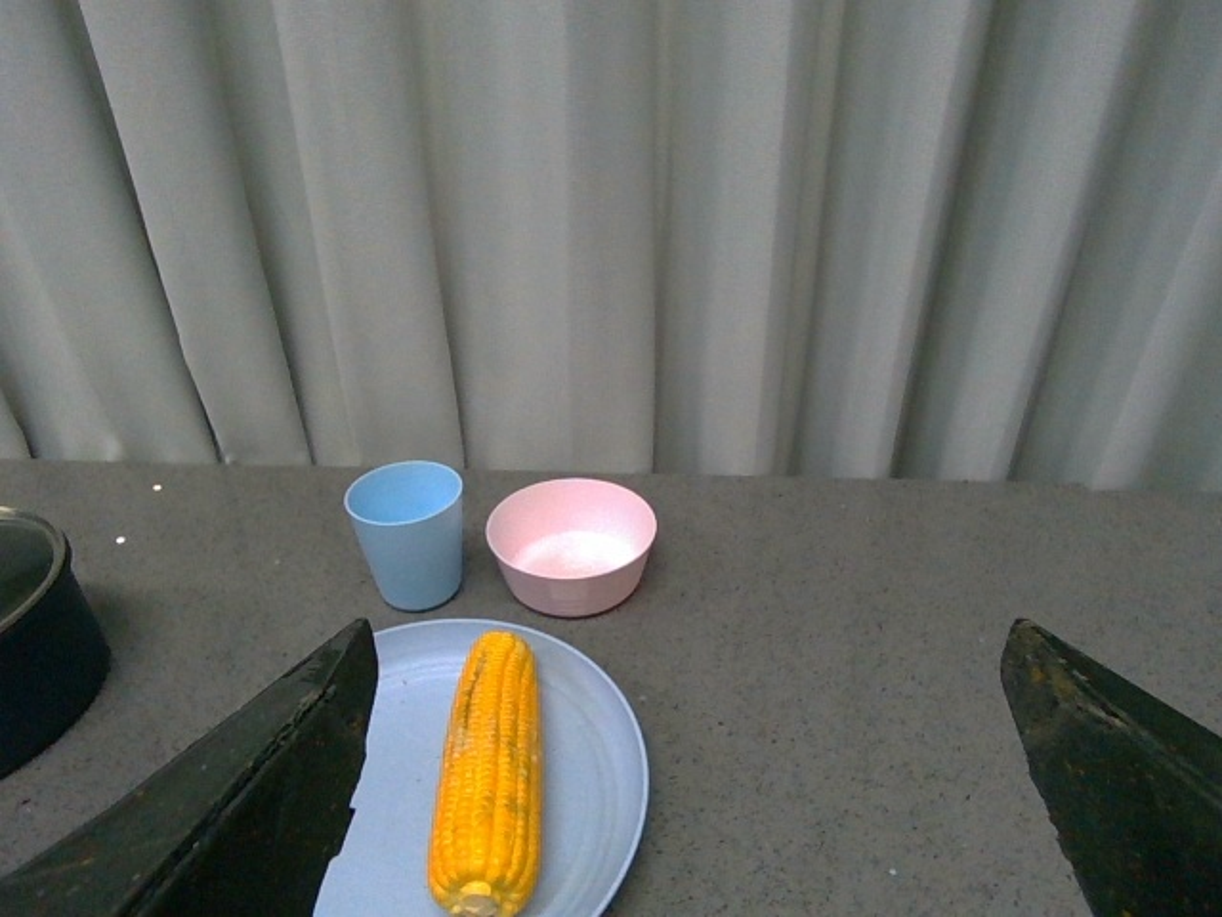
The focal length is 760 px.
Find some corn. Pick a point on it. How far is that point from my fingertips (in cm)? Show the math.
Where the fingertips would meet: at (671, 638), depth ≈ 10.0 cm
Corn: at (485, 841), depth ≈ 32.7 cm
Ahead = object depth − fingertip depth = 32.7 − 10.0 = 22.7 cm
Right of the fingertips ≈ -6.3 cm
Down from the fingertips ≈ 13.9 cm
Total distance = √(ahead² + right² + down²) = √(22.7² + (-6.3)² + 13.9²) = 27.4 cm
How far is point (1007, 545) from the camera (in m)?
0.595
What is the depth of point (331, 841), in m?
0.087
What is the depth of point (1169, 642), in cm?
50.0
